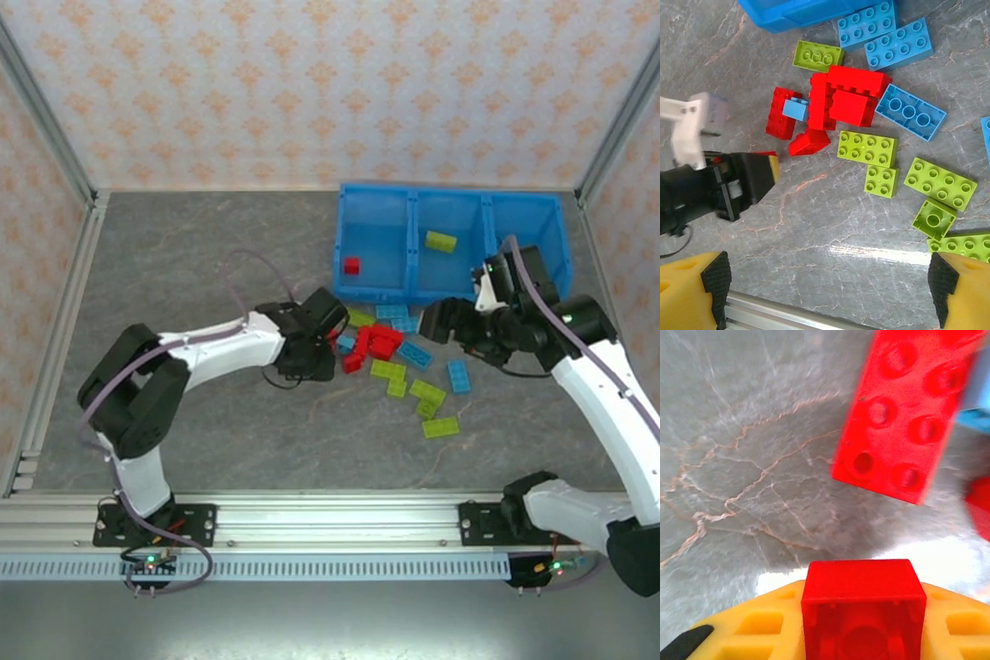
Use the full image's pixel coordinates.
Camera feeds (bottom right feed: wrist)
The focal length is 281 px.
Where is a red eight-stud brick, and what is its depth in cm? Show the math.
Pixel: (910, 415)
Opposite edges: (859, 382), (954, 414)
Span in the image = sqrt((954 - 859)^2 + (414 - 382)^2) = 100 px
Actual span: about 3.2 cm
Depth = focal length * actual span / span in the image = 281 * 3.2 / 100 = 9.0 cm
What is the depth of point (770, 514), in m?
0.11
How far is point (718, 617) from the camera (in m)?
0.07
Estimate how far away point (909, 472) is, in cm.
9.1
